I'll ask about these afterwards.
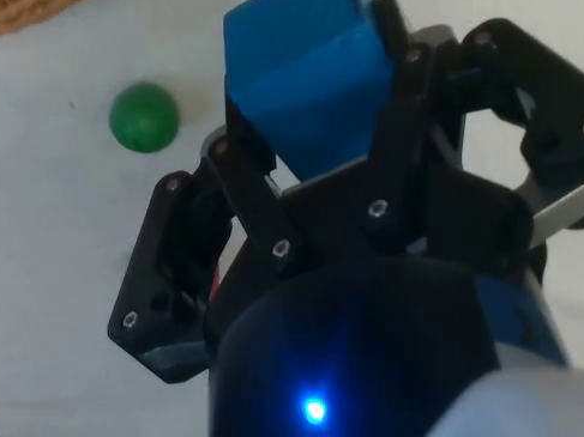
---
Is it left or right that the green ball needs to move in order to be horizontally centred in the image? right
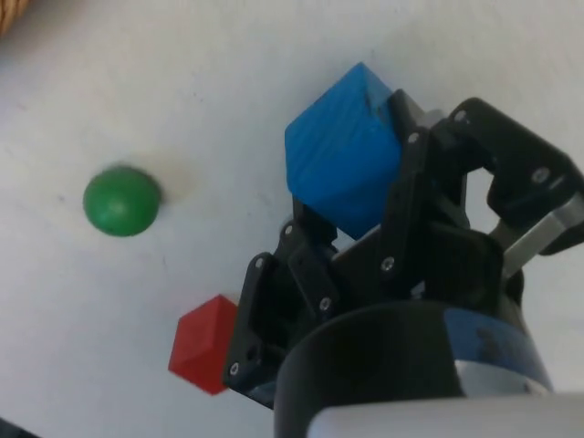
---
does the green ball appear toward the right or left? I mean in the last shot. left
